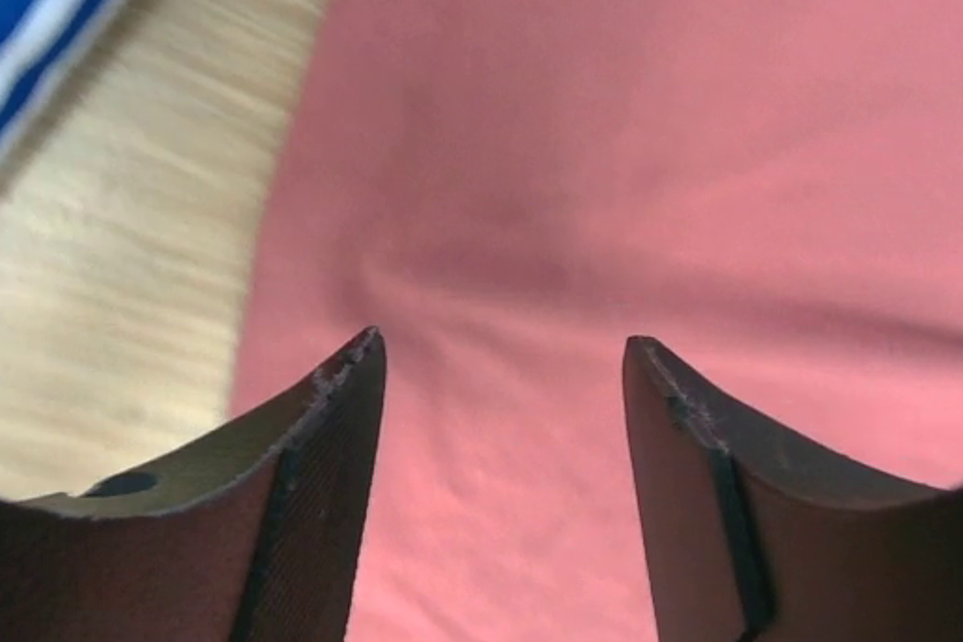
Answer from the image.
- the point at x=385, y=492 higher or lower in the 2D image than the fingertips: lower
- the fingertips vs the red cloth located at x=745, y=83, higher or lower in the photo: lower
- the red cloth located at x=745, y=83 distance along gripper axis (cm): 6.2
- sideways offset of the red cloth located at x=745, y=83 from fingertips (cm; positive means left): -5.7
